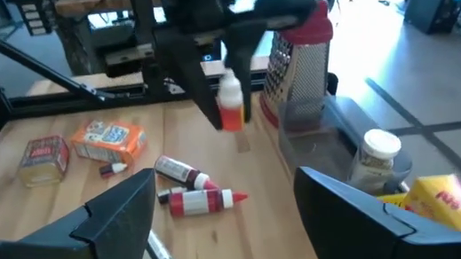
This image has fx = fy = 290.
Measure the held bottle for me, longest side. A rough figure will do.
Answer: A ruler laid along the held bottle would read about 5 centimeters.
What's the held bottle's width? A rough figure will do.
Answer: Width-wise, the held bottle comes in at 2 centimeters.
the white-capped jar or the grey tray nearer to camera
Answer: Of the grey tray and the white-capped jar, the one nearer the lens is the white-capped jar.
